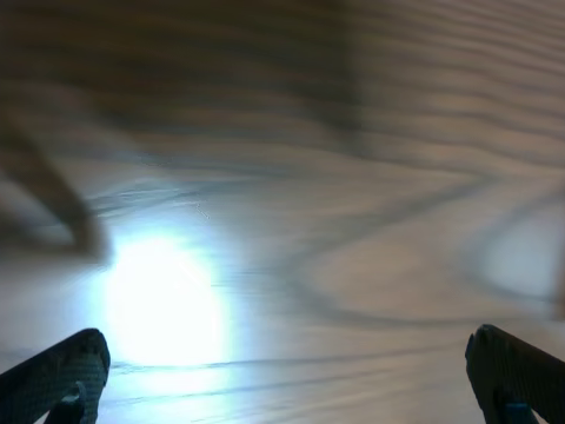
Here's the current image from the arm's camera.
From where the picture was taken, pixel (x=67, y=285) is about 12 cm away.
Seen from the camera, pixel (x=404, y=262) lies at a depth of 16 cm.
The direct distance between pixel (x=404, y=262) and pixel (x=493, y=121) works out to 7 cm.
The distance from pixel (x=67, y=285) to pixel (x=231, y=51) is 9 cm.
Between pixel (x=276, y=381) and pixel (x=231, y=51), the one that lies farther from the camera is pixel (x=276, y=381).
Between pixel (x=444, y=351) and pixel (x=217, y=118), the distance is 17 cm.
